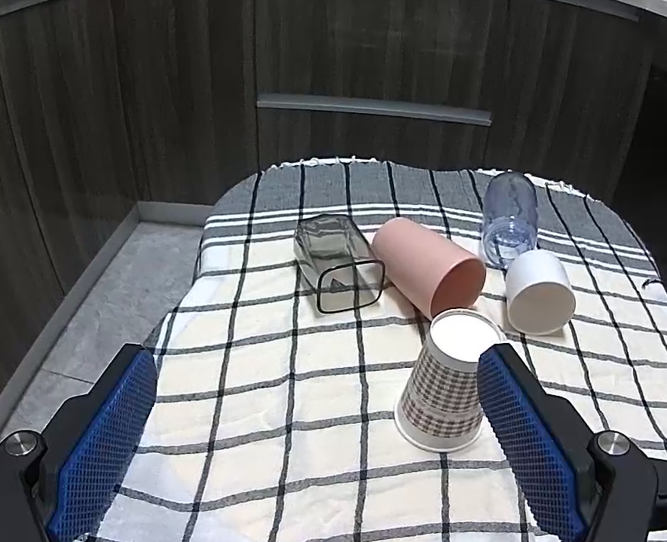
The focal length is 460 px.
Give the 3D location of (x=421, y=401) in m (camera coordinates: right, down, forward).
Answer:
(0.062, 0.093, 0.315)

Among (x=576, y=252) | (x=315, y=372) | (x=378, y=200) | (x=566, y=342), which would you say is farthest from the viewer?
(x=378, y=200)

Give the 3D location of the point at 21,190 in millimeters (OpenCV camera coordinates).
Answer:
(-621, -147, 760)

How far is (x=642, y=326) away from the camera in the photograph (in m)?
0.430

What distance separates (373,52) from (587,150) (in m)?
0.627

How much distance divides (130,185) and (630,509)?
1.391 metres

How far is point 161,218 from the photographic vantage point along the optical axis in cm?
135.5

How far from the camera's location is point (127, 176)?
122.7 cm

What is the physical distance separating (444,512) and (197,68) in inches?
43.18

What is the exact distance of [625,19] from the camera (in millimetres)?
841

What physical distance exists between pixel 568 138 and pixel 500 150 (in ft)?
0.635

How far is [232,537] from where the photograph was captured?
267mm

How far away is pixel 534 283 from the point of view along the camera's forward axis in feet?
1.297

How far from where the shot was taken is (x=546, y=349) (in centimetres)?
41.2

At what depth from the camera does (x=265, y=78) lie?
105.2 cm

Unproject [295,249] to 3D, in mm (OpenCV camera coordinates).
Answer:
(-42, -23, 518)

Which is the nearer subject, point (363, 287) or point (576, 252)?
point (363, 287)

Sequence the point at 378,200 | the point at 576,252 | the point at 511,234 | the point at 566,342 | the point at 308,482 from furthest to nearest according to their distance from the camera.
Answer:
the point at 378,200 → the point at 576,252 → the point at 511,234 → the point at 566,342 → the point at 308,482

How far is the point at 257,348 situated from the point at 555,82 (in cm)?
99.4

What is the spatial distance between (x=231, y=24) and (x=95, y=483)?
1107mm

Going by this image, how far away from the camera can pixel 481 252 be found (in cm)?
53.0

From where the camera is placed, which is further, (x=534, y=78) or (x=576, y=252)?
(x=534, y=78)

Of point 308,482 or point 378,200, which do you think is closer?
point 308,482
